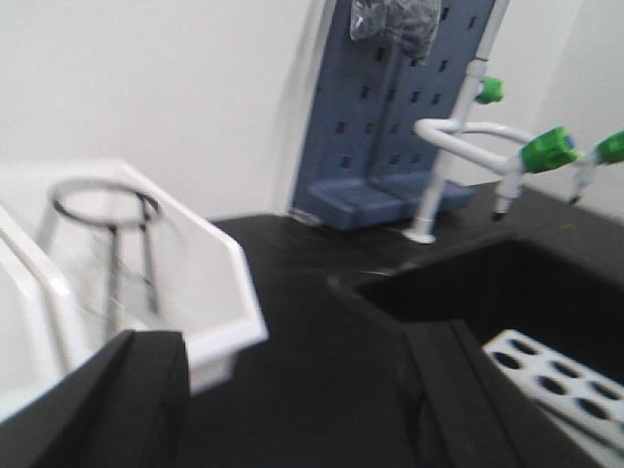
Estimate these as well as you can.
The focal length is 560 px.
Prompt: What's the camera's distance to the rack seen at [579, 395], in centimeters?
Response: 40.6

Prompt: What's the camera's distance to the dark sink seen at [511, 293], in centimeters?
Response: 102.4

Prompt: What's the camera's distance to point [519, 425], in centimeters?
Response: 9.7

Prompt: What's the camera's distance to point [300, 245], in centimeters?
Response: 75.9

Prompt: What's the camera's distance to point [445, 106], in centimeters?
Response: 101.9

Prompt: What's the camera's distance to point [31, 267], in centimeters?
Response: 35.1

